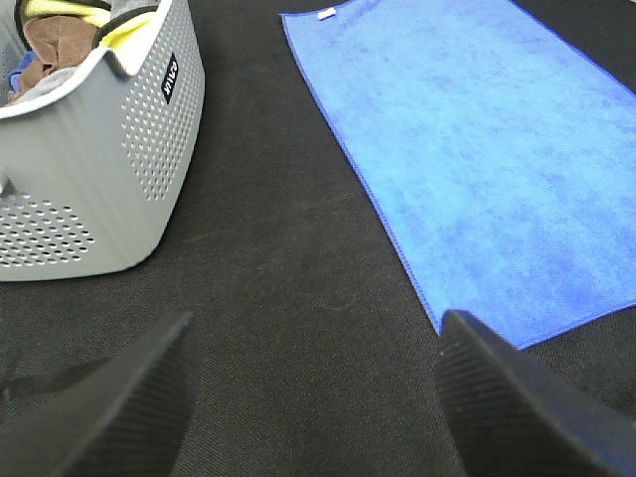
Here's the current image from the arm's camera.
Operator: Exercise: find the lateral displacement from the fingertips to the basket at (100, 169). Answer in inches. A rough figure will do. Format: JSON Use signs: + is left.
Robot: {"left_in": 6}
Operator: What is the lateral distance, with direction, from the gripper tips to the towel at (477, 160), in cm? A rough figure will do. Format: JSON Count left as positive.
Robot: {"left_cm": -17}
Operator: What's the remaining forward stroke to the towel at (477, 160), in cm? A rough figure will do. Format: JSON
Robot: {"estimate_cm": 39}
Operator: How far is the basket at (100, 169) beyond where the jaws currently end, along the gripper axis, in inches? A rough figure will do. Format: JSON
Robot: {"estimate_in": 10}
